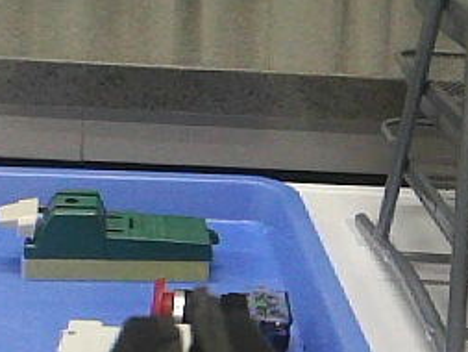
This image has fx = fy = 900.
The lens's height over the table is 27.9 centimeters.
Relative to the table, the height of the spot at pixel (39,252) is 2.2 centimeters.
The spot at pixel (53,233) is 3.5 centimeters above the table.
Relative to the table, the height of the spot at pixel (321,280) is 2.9 centimeters.
